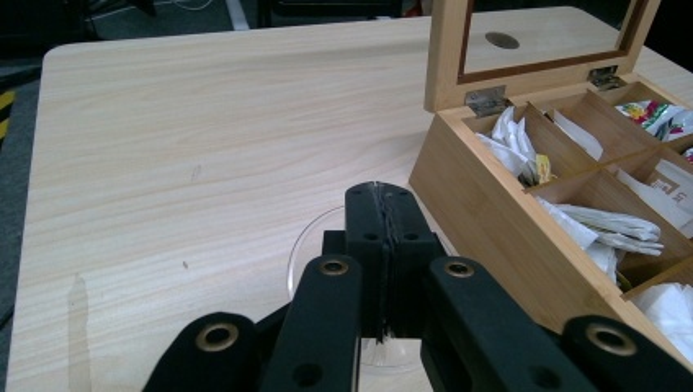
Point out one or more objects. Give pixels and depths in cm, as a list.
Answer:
- tea box [523, 229]: 20.2 cm
- table [205, 147]: 30.3 cm

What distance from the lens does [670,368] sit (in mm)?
50

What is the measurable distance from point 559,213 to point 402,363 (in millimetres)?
127

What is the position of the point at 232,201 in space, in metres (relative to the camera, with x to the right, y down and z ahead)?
(-0.086, 0.004, 0.270)

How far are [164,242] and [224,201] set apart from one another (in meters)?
0.05

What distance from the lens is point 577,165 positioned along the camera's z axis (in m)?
0.24

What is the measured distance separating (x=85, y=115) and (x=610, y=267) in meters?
0.41

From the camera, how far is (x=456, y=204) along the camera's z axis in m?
0.25

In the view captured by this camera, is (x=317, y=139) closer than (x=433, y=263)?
No

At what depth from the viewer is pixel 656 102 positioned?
0.31 meters

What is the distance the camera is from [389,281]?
8.5cm

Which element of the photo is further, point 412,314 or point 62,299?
point 62,299

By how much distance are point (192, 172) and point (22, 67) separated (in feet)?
5.49

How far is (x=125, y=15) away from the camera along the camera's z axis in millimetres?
1688

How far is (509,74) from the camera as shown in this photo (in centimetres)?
26.5

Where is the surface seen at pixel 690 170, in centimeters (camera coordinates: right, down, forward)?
(23.9, -1.8, 24.5)

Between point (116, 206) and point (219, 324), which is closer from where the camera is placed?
point (219, 324)

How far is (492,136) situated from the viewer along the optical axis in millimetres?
249
